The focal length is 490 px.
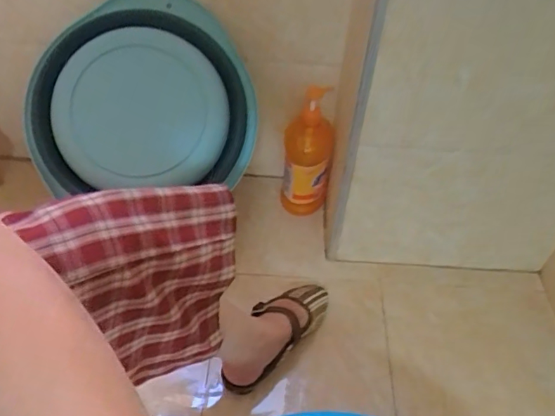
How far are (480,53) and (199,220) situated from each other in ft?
1.418

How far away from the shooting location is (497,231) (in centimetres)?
89.9

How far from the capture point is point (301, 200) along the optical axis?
1.004 meters

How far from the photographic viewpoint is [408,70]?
0.671 meters

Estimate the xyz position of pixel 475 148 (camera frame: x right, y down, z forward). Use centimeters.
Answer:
(30.5, -9.1, 76.0)

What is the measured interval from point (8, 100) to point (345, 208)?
70.8 cm

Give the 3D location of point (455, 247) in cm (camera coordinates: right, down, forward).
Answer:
(33.3, 7.3, 92.2)

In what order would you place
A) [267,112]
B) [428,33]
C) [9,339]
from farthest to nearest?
[267,112]
[428,33]
[9,339]

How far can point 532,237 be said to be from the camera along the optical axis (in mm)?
903

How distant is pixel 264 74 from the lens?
37.18 inches

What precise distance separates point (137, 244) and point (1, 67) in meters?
0.710

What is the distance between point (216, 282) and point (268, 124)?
54.4cm

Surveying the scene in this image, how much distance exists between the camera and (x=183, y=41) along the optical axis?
80.5cm

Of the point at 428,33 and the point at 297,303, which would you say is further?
the point at 297,303

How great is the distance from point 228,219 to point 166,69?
1.288 feet

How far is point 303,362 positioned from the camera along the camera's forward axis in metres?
0.817

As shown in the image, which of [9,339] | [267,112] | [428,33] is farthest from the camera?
[267,112]

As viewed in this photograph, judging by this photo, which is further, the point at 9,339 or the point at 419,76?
the point at 419,76

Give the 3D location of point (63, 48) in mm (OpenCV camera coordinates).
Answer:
(-350, -260, 807)

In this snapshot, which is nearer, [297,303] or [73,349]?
[73,349]

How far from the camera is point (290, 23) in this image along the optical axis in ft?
2.784

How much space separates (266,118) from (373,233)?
1.076 feet

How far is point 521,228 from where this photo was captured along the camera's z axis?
893mm
